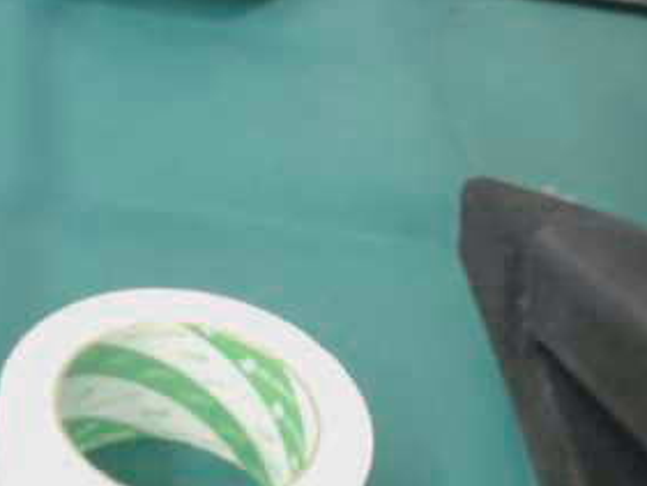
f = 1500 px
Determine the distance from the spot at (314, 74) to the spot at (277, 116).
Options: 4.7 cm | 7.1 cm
4.7 cm
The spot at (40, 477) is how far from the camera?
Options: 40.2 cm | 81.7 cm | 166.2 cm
40.2 cm
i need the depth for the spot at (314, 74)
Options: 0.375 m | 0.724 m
0.724 m
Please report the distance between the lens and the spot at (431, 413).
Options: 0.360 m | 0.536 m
0.536 m
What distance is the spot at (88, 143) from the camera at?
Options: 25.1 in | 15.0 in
25.1 in
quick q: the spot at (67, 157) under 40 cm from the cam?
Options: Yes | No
No
